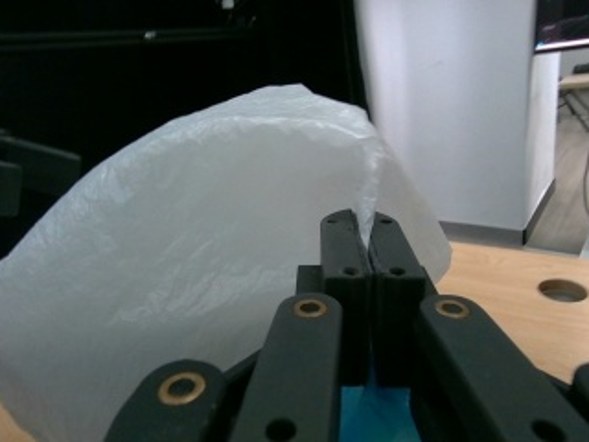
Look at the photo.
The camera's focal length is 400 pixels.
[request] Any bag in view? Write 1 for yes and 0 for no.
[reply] 1
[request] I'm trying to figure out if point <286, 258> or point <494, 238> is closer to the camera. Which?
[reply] point <286, 258>
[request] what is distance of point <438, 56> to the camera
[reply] 1.7 m
